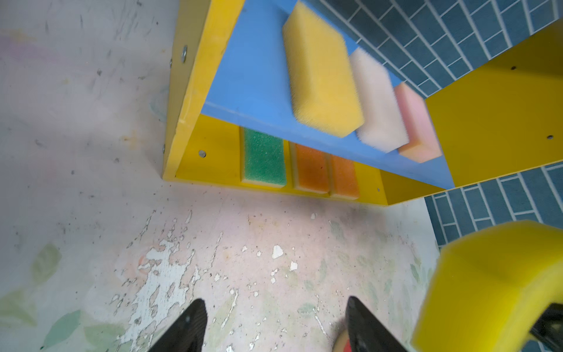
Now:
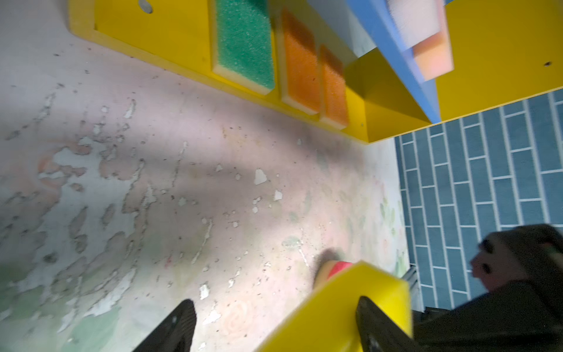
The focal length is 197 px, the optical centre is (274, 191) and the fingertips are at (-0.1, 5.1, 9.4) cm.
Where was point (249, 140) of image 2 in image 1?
[269, 222]
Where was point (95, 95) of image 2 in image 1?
[171, 212]
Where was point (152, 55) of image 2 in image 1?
[203, 181]
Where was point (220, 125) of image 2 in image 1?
[247, 216]
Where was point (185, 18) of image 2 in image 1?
[225, 152]
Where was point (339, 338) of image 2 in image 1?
out of view
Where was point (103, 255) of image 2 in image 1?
[165, 319]
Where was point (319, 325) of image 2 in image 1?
out of view
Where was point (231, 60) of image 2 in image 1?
[253, 174]
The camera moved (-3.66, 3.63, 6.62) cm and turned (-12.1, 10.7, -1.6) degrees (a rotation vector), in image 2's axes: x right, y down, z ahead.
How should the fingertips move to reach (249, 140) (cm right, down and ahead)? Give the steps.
In image 1: (269, 222)
Lens distortion: small, but non-square pixels can throw off triangulation
Estimated depth ≈ 23.5 cm
Right of the camera ≈ -2.9 cm
Down from the camera ≈ -5.8 cm
From the fingertips = (right, down, depth) − fingertips = (-2.9, -5.8, 23.5) − (-0.1, 5.1, 9.4) = (-2.8, -10.9, 14.1) cm
Would closing now pinch that exact spot? no
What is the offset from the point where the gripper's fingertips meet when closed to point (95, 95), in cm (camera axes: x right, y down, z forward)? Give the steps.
In image 1: (171, 212)
Lens distortion: small, but non-square pixels can throw off triangulation
Estimated depth ≈ 14.1 cm
Right of the camera ≈ -12.7 cm
Down from the camera ≈ -6.5 cm
From the fingertips = (right, down, depth) − fingertips = (-12.7, -6.5, 14.1) − (-0.1, 5.1, 9.4) = (-12.6, -11.6, 4.7) cm
Would closing now pinch that exact spot? no
